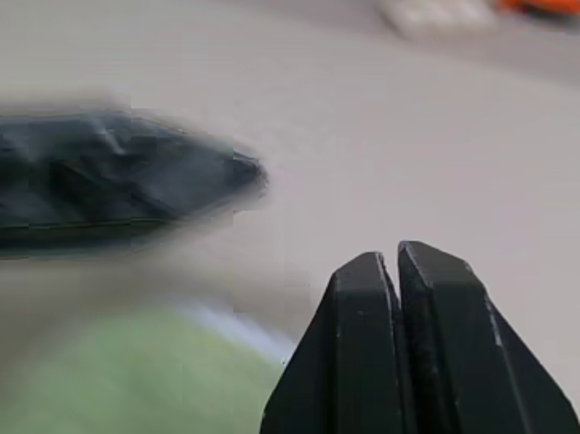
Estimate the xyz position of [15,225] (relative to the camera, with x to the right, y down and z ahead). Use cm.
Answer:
(-5.1, 0.2, 12.2)

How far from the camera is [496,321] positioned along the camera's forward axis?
0.071m

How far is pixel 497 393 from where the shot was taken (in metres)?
0.061

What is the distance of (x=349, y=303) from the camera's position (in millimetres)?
74

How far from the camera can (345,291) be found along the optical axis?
0.253ft

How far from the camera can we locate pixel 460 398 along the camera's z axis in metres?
0.061

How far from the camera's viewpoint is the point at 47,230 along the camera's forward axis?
12.3 centimetres

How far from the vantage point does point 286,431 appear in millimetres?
63

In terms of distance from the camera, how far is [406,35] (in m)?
0.527

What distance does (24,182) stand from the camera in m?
0.123

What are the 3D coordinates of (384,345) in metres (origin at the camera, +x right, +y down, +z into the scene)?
(0.010, 0.014, 0.068)

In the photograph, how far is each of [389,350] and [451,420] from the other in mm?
10

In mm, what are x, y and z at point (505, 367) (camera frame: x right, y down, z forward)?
(22, 16, 64)
